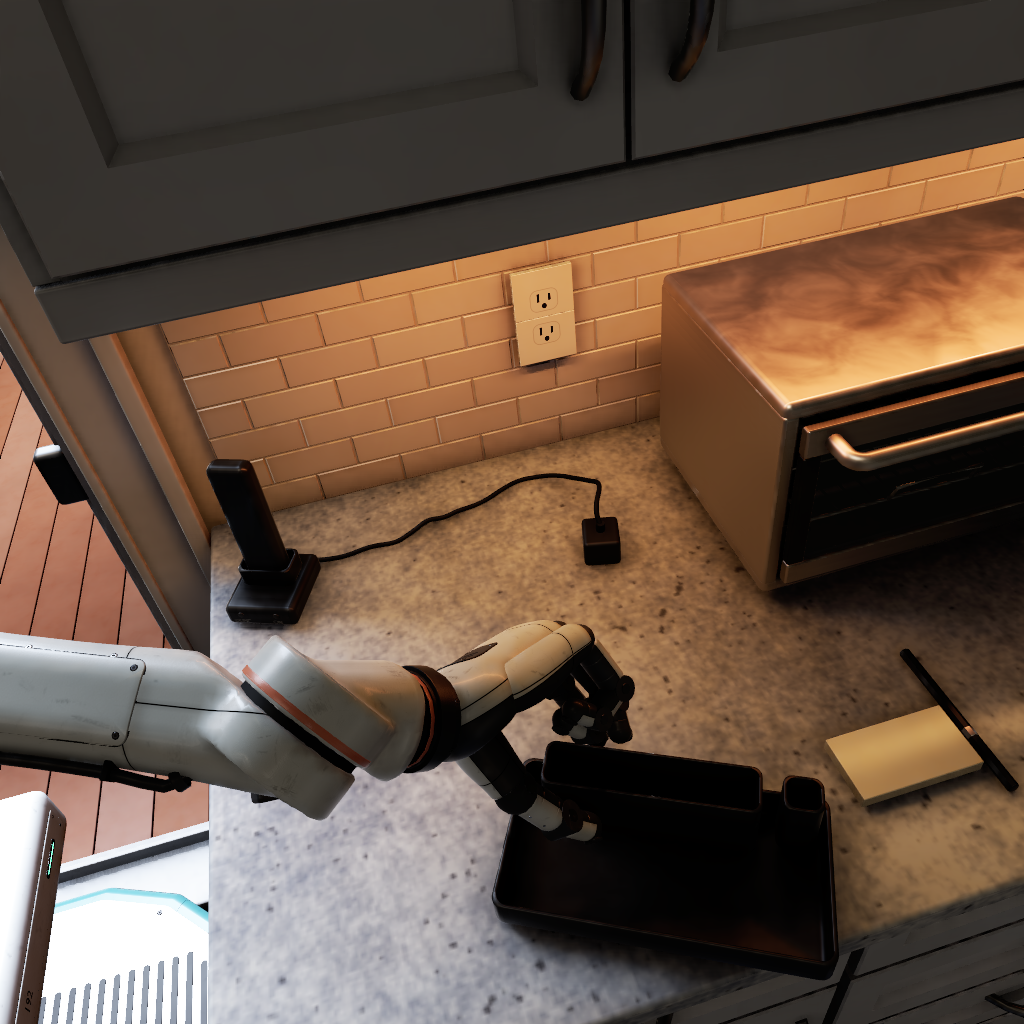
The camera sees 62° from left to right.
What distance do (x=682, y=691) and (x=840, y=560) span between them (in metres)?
0.204

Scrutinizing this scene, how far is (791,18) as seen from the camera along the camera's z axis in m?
0.534

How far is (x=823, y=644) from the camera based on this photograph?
82.5 centimetres

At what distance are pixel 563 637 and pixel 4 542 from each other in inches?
97.15

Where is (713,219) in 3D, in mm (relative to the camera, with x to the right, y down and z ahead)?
(228, -331, 962)

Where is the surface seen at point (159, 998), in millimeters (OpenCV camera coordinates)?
(-526, 726, 1269)

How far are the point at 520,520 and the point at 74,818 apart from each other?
1.391 meters

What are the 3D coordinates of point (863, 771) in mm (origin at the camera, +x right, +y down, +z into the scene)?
(293, 217, 710)

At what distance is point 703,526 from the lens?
37.94 inches

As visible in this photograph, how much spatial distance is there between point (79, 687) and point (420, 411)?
61.8cm

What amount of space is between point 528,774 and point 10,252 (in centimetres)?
66.6

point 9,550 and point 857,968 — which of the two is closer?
point 857,968

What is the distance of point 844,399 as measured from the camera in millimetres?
717

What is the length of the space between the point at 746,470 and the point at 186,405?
23.88 inches

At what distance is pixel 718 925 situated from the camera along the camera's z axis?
639mm

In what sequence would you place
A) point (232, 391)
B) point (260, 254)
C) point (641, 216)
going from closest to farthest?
point (260, 254)
point (641, 216)
point (232, 391)

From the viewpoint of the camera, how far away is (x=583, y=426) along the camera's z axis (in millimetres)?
1101

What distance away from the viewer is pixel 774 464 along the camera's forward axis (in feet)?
2.471

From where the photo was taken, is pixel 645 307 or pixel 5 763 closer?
pixel 5 763

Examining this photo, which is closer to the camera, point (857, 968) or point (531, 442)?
point (857, 968)

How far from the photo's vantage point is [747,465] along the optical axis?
81.0 cm

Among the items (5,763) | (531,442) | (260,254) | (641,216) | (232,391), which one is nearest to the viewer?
(5,763)

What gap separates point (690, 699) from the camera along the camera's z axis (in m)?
0.794
